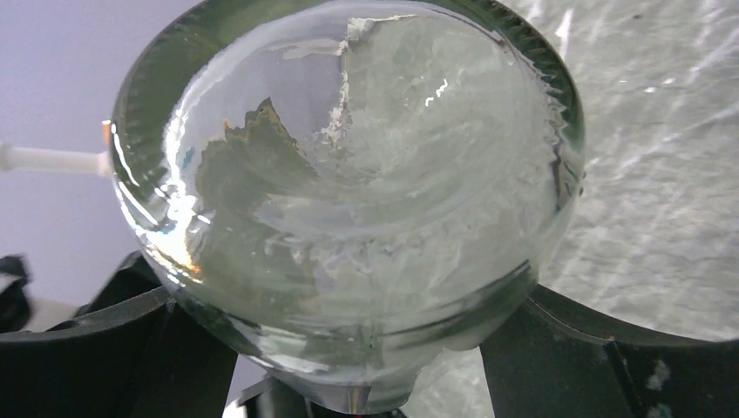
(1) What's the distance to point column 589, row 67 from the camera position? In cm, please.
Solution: The camera is 28.3 centimeters from point column 589, row 67.
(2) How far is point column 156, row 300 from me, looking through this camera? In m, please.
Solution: About 0.091 meters from the camera.
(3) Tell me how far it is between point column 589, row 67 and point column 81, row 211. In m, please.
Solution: It's about 0.686 meters.
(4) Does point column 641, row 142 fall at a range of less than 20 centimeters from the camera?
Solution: no
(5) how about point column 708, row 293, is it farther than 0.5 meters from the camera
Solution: no
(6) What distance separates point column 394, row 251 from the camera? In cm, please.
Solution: The depth is 7.9 centimeters.
